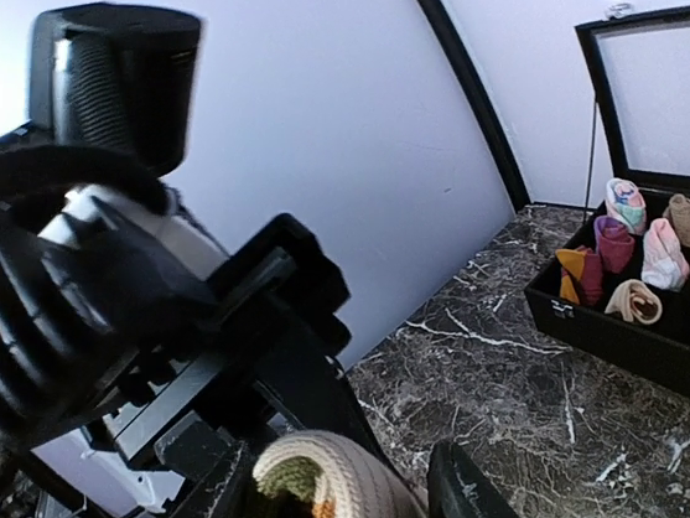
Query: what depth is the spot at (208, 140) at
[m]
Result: 0.566 metres.
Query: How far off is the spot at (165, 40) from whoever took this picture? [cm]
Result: 12.4 centimetres.
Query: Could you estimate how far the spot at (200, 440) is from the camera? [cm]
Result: 11.1 centimetres.
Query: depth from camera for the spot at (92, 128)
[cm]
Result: 12.4 centimetres.
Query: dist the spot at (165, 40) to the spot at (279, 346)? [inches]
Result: 4.3 inches.
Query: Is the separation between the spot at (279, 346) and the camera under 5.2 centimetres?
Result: Nope.
